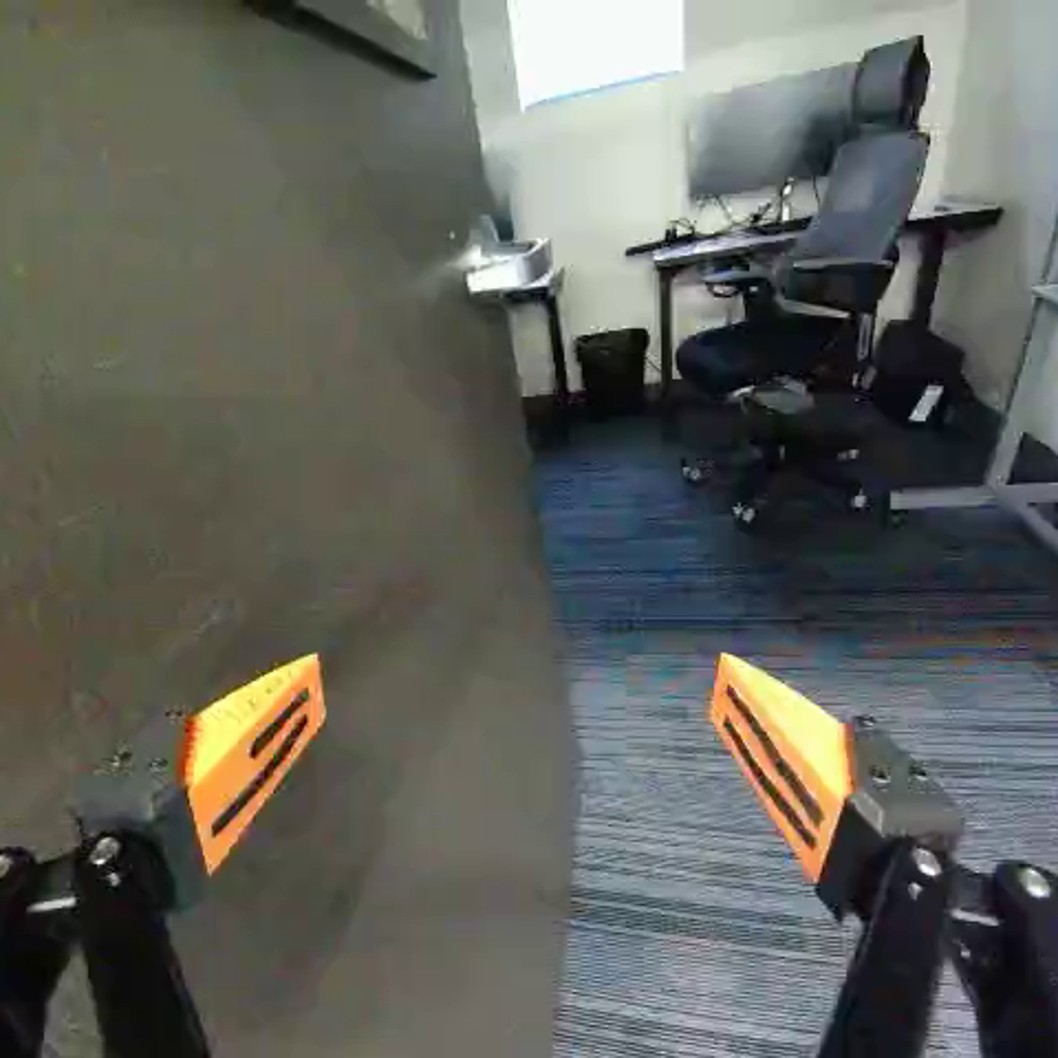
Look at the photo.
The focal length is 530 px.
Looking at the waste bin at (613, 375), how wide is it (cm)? approximately 34.1 cm
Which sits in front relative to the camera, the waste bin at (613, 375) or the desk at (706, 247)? the desk
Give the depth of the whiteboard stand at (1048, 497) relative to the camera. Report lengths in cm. approximately 149.9 cm
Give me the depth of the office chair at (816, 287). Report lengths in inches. approximately 62.0 in
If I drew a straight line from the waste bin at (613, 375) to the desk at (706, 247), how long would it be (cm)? approximately 68.5 cm
